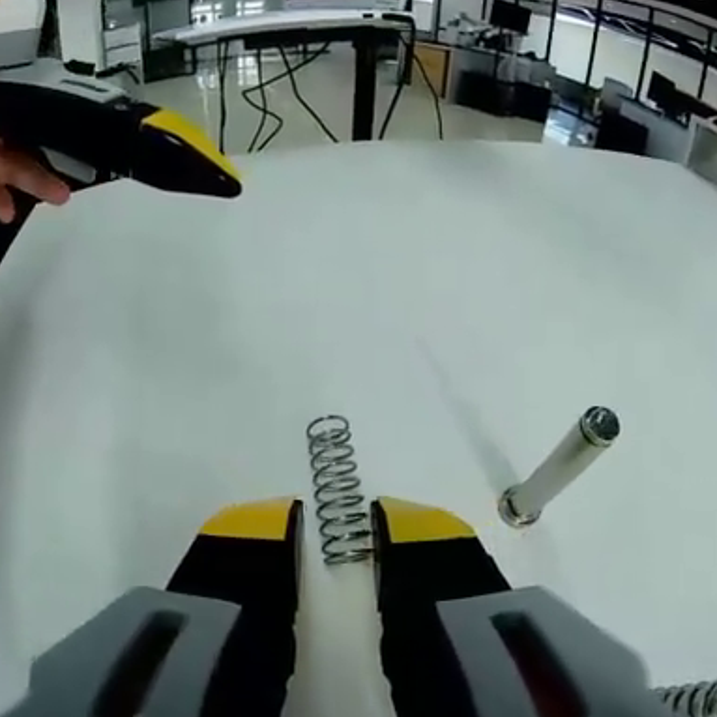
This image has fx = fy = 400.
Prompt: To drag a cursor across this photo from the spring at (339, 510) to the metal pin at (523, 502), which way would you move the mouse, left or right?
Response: right

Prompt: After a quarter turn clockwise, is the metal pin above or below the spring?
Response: below

